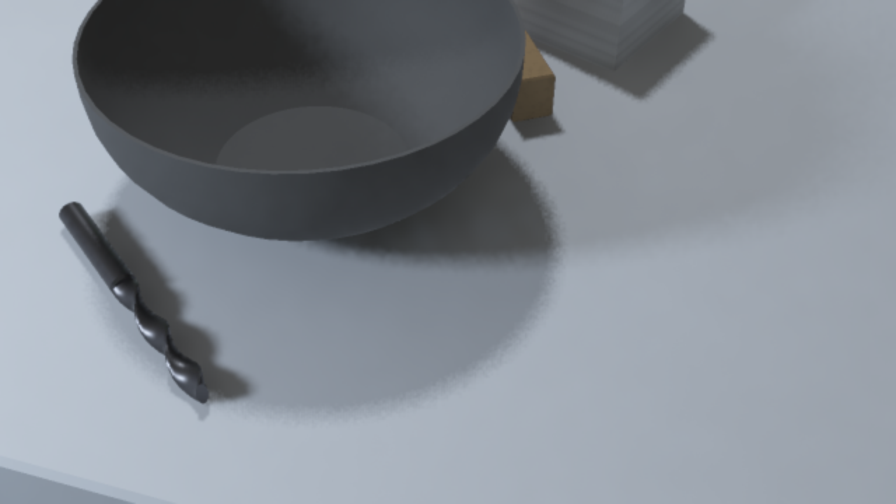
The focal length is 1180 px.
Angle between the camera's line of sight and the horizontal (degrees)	43
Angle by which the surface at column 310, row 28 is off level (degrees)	49
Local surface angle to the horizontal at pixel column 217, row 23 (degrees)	60
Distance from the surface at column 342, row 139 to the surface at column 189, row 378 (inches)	4.7
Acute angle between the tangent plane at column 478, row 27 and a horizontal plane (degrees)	72
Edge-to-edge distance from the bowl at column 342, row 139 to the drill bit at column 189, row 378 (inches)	0.9
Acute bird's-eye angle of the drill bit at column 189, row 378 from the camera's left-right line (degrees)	55
